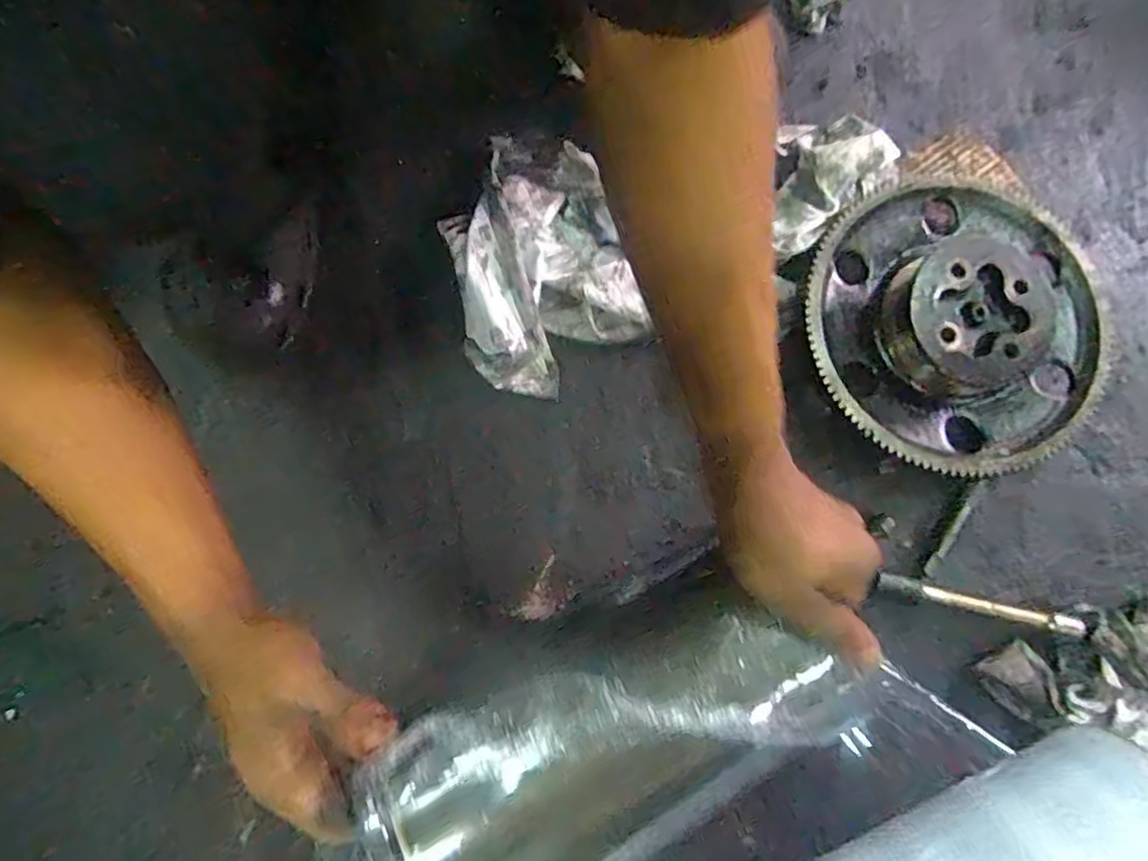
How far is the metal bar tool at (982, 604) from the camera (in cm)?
53.4
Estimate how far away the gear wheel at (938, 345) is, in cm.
55.0
